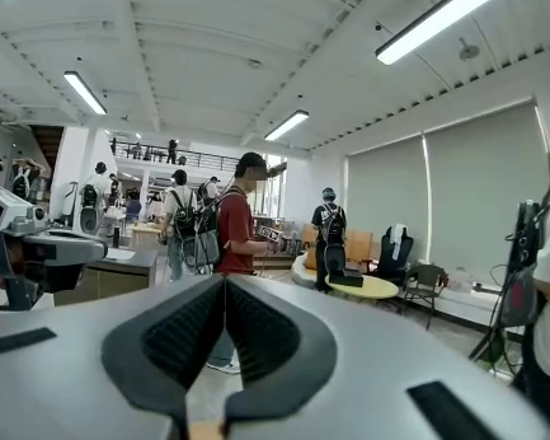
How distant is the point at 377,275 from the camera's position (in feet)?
9.632

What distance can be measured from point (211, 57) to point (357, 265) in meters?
3.687

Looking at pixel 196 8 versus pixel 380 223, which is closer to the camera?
pixel 196 8

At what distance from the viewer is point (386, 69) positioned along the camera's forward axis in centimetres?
168.8

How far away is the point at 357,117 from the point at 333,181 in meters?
1.508

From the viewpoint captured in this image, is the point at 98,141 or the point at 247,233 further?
the point at 98,141

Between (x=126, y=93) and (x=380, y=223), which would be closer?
(x=126, y=93)

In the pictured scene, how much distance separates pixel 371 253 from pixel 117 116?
5553 mm

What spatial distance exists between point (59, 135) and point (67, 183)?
4.472 feet

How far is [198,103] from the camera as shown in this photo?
2.511 meters

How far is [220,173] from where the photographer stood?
4.820 meters

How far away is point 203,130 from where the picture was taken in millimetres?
3562

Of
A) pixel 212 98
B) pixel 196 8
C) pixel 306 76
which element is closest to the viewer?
pixel 196 8

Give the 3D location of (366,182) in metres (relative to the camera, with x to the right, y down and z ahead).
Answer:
(1.773, -0.661, 3.620)

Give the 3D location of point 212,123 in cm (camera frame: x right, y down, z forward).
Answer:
(-118.5, -189.1, 332.6)

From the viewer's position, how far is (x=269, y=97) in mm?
2422

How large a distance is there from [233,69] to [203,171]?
10.648ft

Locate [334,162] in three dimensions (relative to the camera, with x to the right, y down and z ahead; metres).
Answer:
(1.339, -1.218, 4.117)

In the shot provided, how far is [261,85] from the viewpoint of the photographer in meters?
2.136

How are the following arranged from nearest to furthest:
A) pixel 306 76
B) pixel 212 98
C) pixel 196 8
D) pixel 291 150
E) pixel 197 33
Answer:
pixel 196 8 → pixel 197 33 → pixel 306 76 → pixel 212 98 → pixel 291 150

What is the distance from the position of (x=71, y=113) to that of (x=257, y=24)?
3.888 meters

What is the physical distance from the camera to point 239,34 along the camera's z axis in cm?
126.2

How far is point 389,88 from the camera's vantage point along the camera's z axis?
2.041 metres
